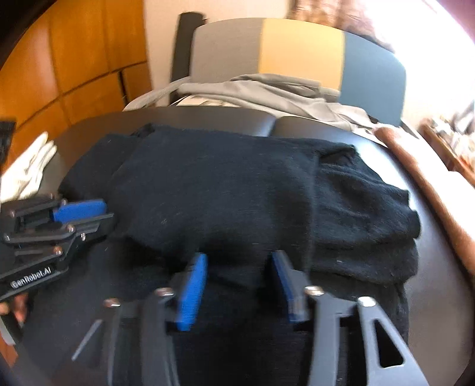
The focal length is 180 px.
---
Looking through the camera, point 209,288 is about 10 centimetres away.
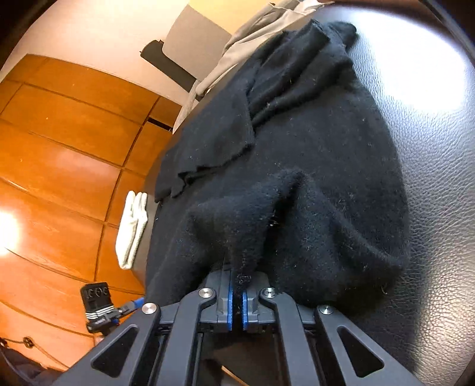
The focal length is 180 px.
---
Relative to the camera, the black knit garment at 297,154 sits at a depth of 11 centimetres.
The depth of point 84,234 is 81 centimetres.
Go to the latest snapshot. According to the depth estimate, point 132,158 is 107 centimetres from the camera.
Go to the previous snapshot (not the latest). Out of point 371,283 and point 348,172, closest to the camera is point 371,283.
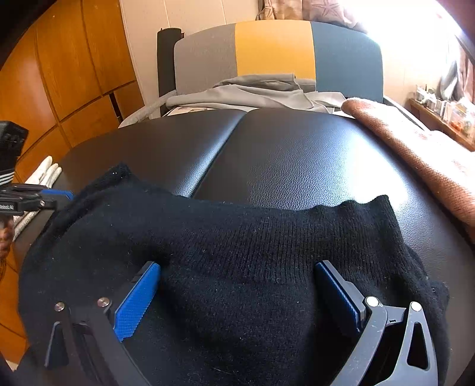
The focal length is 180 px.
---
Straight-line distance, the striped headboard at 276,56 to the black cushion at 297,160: 77 centimetres.
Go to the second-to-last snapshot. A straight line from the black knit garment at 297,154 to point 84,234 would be 120 centimetres long.
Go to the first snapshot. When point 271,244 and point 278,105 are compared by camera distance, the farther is point 278,105.
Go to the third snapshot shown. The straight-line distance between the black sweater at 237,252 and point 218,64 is 97 centimetres.
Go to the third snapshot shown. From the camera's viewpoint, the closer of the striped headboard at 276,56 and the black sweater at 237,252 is the black sweater.
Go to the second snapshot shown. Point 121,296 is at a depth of 90 centimetres.
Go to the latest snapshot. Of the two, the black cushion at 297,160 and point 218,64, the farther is point 218,64.
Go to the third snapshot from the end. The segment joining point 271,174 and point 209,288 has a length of 10 centimetres.
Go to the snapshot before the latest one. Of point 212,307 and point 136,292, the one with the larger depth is point 136,292.
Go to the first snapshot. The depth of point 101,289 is 9 centimetres.
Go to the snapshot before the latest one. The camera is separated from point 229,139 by 17 centimetres.
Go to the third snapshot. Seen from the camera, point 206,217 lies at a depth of 13 centimetres.
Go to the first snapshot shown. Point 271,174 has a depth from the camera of 14 centimetres.
